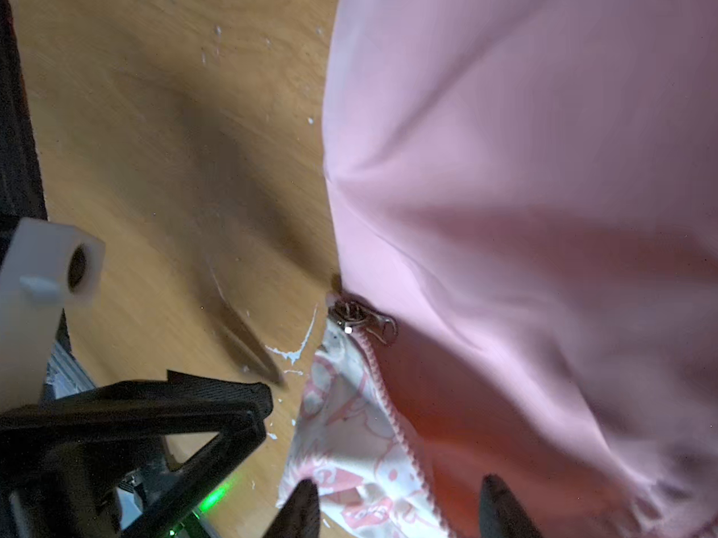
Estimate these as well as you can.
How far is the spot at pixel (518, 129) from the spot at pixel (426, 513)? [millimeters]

130 millimeters

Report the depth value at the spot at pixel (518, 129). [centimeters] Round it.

11 centimeters

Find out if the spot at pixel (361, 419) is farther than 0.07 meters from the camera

Yes

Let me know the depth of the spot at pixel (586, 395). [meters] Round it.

0.11 meters

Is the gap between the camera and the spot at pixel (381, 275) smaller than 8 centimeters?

No

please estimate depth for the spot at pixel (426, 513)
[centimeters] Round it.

14 centimeters

